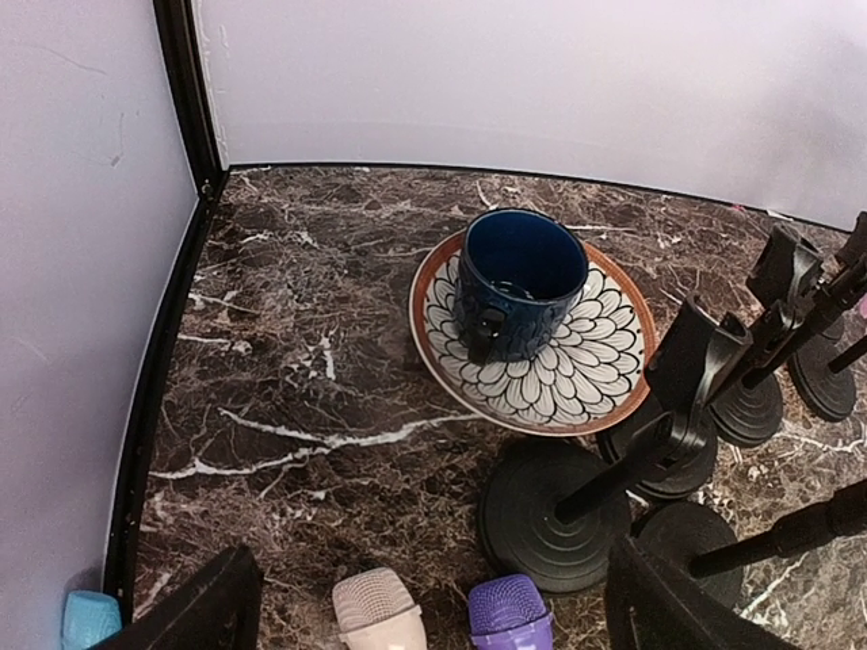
Which of the dark blue mug at (522, 270) or the purple microphone at (510, 616) could the wrist camera touch with a longer straight move?

The dark blue mug

If y counts upward from the bottom of the image, does min(y of the purple microphone at (510, 616), y of the dark blue mug at (522, 270)) equal the y of the purple microphone at (510, 616)?

Yes

If a level laser beam moves upward across the image from its bottom, which of the dark blue mug at (522, 270) or the purple microphone at (510, 616) does it cross first?

The purple microphone

Which answer, left or right, is the mistaken side of the gripper where the purple microphone at (510, 616) sits in the camera view?

Left

If the camera focused exactly on the purple microphone at (510, 616), would the dark blue mug at (522, 270) be blurred because it lies in front of the focus or behind the focus?

Behind the focus

